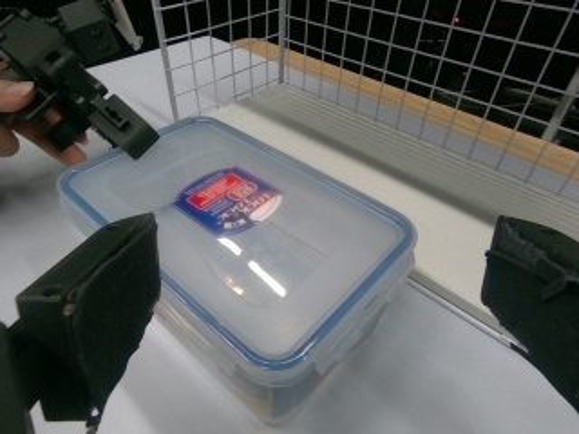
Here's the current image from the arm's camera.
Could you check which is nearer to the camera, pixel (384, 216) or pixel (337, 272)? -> pixel (337, 272)
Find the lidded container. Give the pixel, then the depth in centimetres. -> (261, 245), 19.8 centimetres
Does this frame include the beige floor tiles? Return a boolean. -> false
